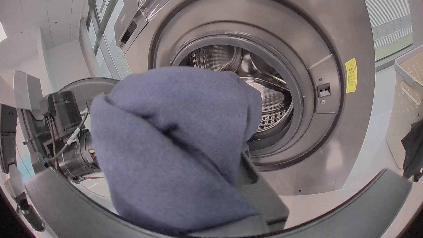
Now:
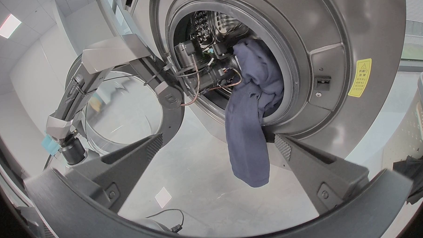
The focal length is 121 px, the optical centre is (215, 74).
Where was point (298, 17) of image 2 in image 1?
[296, 41]
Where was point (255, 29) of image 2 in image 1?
[263, 56]
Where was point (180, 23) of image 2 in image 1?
[184, 59]
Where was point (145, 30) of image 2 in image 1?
[138, 68]
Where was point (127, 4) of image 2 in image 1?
[123, 41]
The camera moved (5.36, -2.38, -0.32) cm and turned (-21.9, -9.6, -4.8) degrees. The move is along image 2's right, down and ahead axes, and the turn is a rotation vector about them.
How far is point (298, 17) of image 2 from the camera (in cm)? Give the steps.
In image 1: (296, 41)
Lens distortion: too large to triangulate
Estimated depth ≈ 10.5 cm
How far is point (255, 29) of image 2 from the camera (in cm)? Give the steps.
In image 1: (263, 56)
Lens distortion: small
Corrected for the turn = (263, 56) rotated by (21.9, 9.6, 4.8) degrees = (302, 5)
Parallax in x = 302 - 255 = 47 px
Pixels from centre = 302 - 215 = 87 px
Depth = (focal length * move right - pixels from centre * move ahead) / parallax = (121 * 5.36 - 87 * (-0.32)) / 47 = (648.56 - (-27.84)) / 47 = 676.4 / 47 = 14.4 cm
